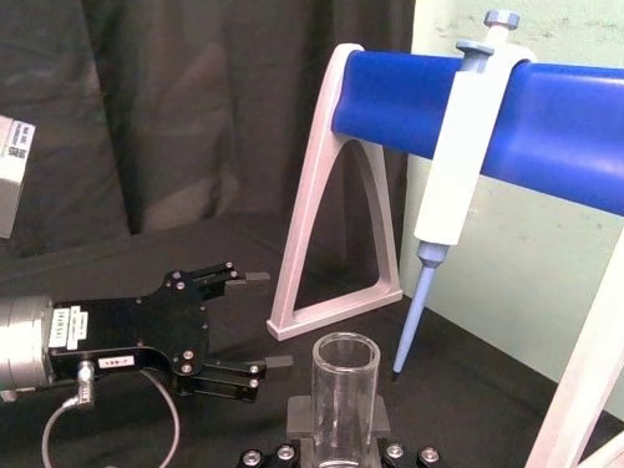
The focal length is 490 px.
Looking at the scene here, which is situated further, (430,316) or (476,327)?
(476,327)

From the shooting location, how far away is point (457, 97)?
28.9 centimetres

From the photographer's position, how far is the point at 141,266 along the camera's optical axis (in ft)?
2.083

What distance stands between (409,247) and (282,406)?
0.581m

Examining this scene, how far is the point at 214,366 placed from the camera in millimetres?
307

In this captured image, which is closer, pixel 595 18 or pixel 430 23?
pixel 595 18

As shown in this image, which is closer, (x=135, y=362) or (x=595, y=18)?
(x=135, y=362)

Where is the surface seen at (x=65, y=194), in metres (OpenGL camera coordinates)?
(-0.337, 0.053, -0.662)

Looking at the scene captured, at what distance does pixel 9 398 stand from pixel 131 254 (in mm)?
364

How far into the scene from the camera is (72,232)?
26.96 inches

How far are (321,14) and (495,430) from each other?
0.601 m

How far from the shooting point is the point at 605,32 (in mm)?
612

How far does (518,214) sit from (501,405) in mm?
416

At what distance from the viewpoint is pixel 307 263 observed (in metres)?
0.653

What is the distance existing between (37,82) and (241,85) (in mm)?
272

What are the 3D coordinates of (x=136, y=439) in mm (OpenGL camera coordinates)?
(-136, -160, -367)

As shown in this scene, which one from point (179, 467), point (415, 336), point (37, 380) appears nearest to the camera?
point (37, 380)

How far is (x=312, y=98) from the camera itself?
0.772m

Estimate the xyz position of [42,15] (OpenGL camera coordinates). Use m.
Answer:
(-0.320, 0.260, -0.583)

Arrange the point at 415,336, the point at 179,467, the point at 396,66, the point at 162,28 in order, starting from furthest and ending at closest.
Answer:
the point at 162,28, the point at 415,336, the point at 396,66, the point at 179,467

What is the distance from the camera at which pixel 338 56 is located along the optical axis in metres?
0.432

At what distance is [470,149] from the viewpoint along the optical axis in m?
0.294

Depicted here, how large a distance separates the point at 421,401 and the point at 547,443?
0.525 ft
